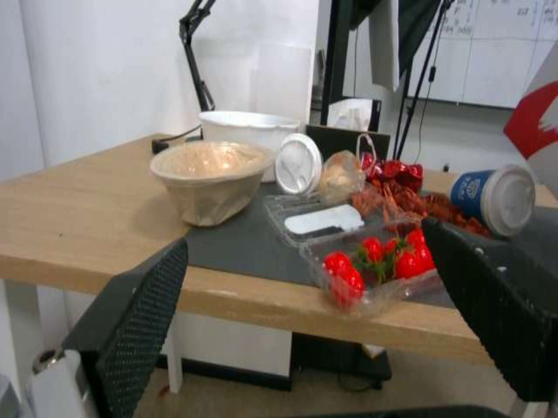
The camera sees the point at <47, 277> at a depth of 27.7 cm.
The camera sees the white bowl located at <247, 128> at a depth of 49.6 cm.
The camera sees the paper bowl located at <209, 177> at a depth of 31.6 cm.
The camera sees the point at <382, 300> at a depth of 24.0 cm.
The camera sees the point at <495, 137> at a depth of 274.9 cm.
